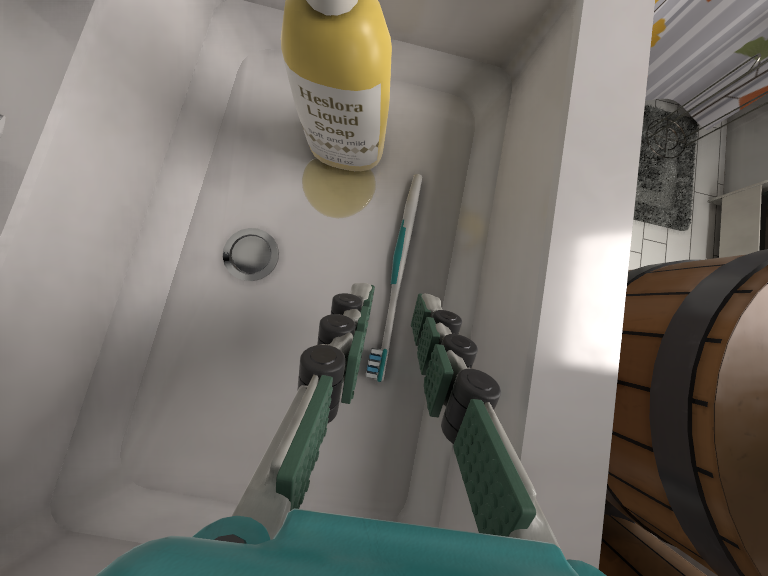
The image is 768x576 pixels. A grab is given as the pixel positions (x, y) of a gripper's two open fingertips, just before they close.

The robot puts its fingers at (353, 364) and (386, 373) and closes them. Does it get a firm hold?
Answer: No

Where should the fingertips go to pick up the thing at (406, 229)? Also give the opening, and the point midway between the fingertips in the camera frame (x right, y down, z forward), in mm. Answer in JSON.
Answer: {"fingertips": [[376, 254], [420, 277]], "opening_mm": 45, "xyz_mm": [13, -20, 248]}

